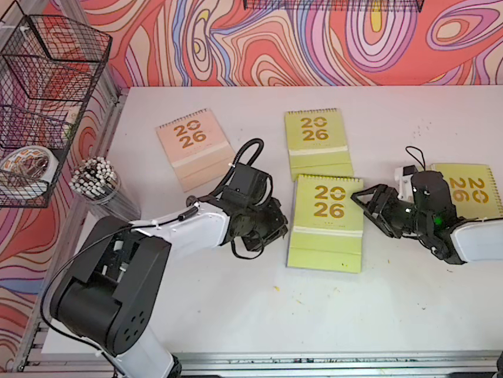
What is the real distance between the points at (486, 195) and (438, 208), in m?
0.302
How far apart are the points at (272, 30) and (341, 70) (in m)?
0.234
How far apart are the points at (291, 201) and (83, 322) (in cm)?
57.0
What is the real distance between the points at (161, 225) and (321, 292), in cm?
44.6
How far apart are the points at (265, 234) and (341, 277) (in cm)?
19.2
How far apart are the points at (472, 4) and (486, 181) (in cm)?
42.9
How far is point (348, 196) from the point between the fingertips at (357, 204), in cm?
2.7
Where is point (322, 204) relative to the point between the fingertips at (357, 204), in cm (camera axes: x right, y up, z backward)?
-7.6, -0.1, -0.5
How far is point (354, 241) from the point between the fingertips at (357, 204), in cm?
8.2
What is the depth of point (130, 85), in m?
1.250
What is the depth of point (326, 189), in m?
0.971
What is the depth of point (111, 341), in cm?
44.9
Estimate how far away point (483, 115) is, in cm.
118.8
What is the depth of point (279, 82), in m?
1.252
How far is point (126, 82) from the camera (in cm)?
124.7
